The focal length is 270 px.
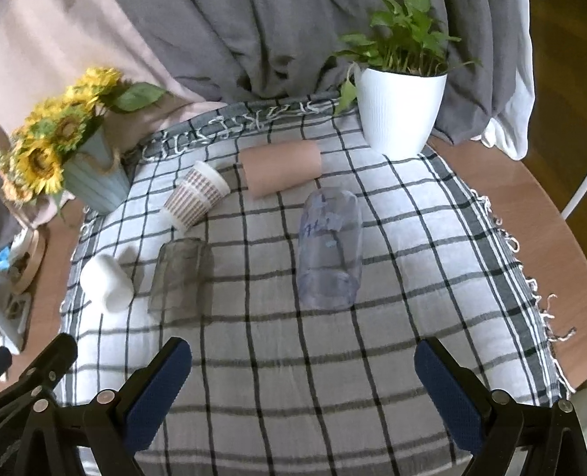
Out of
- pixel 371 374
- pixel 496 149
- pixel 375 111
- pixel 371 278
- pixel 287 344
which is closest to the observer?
pixel 371 374

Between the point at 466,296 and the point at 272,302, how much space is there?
226mm

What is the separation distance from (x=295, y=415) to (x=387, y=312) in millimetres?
144

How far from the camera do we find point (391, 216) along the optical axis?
0.342m

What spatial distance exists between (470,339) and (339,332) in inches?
5.78

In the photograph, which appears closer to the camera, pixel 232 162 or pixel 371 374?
pixel 371 374

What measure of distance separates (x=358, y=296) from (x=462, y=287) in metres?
0.127

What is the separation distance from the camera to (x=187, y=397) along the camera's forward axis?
0.245 meters

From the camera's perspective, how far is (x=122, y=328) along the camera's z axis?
1.003 feet

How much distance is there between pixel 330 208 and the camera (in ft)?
0.914

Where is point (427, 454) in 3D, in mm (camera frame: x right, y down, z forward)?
(128, 205, 173)

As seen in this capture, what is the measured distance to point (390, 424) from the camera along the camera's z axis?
20.1 centimetres

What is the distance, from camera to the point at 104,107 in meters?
0.367

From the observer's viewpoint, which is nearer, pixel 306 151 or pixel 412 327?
pixel 412 327

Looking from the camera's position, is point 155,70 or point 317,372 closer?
point 317,372

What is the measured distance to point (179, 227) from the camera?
0.355m

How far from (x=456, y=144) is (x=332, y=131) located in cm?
23.5

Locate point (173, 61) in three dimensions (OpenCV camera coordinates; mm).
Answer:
(-248, -370, 434)

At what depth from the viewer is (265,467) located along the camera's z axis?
0.192m

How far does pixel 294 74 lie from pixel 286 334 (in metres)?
0.430

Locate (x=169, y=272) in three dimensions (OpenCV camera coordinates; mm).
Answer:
(-141, 37, 283)

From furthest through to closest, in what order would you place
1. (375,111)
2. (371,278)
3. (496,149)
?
(496,149) → (375,111) → (371,278)

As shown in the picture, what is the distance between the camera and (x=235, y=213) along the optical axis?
1.270 ft
